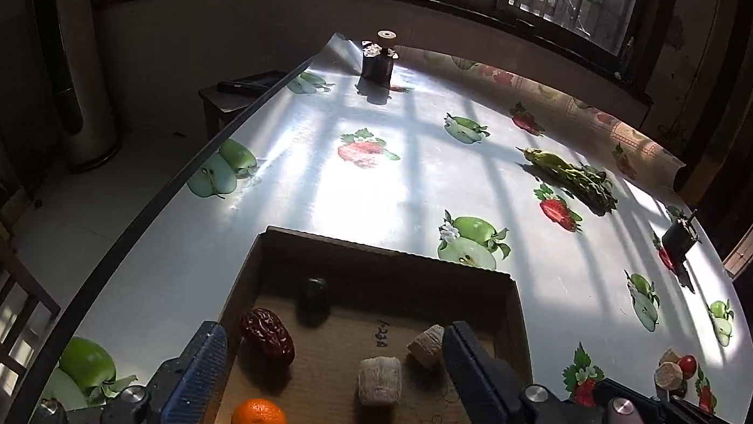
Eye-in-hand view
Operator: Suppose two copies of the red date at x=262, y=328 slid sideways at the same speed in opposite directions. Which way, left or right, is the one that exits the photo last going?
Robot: right
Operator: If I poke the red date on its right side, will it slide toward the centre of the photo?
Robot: no
